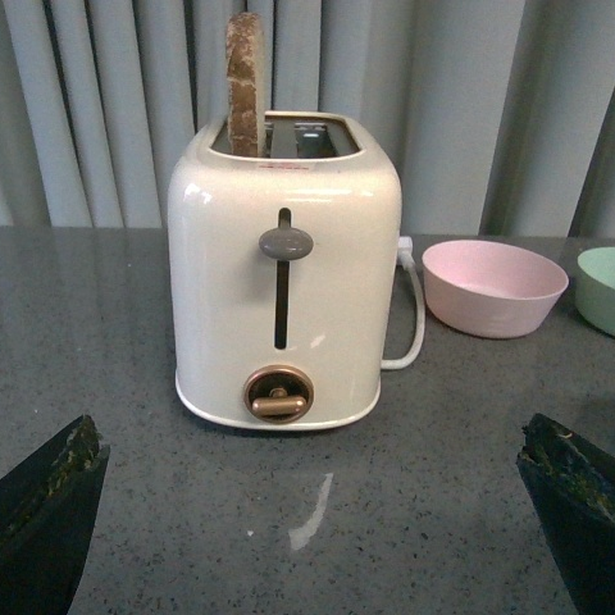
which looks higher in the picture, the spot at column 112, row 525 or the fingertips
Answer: the fingertips
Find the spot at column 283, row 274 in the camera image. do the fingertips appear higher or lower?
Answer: lower
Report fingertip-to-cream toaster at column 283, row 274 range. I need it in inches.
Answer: 5.9 inches
